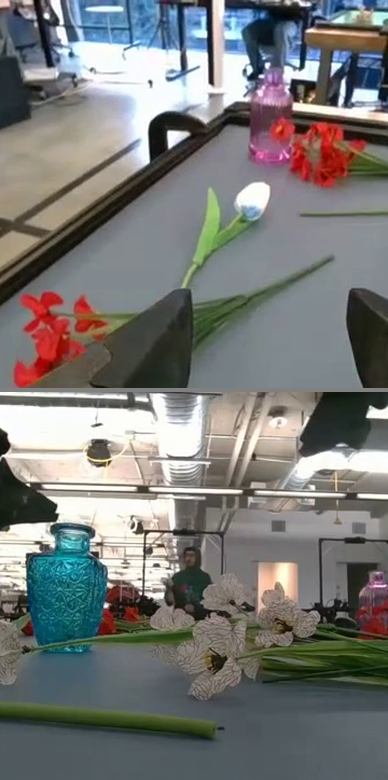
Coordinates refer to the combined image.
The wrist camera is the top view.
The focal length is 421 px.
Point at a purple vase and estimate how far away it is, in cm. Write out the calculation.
Pixel: (268, 116)
Edges: (268, 162), (274, 66)
Size in the image = √((274 − 268)² + (162 − 66)²) = 96 px
True size ≈ 13.3 cm
Depth = focal length × true size / size in the image = 421 × 13.3 / 96 = 58.3 cm
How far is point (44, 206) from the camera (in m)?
2.323
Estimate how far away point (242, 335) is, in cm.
33.3
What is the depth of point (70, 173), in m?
2.672
